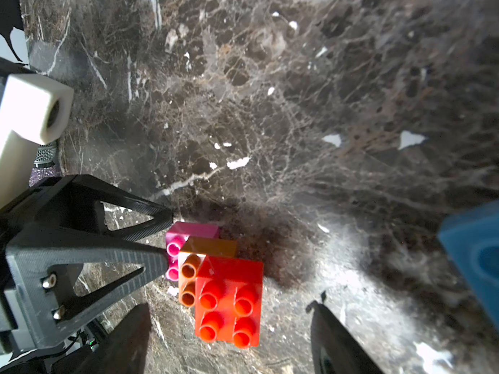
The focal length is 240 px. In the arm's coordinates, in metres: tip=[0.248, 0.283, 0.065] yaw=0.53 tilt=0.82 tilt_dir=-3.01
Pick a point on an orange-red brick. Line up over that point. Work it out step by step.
Orange-red brick: pixel (229, 300)
Spot straight below the gripper: (297, 261)
Error right in the picture ≈ -0.016 m
Error up in the picture ≈ -0.011 m
Picture right, in the arm's axes = (cos(yaw), sin(yaw)) = (cos(0.53), sin(0.53)) = (0.863, 0.506)
Picture up, in the arm's axes = (-sin(yaw), cos(yaw)) = (-0.506, 0.863)
Move = error right × picture right + error up × picture up = -0.016 × (0.863, 0.506) + (-0.011) × (-0.506, 0.863) = (-0.008, -0.018) m
Goal = tip + move = (0.248, 0.283) + (-0.008, -0.018) = (0.240, 0.265) m
Length of the move = √((-0.008)² + (-0.018)²) = 0.01970 m
Already lined up (within 0.02 m)? 0.01970 < 0.02, so yes
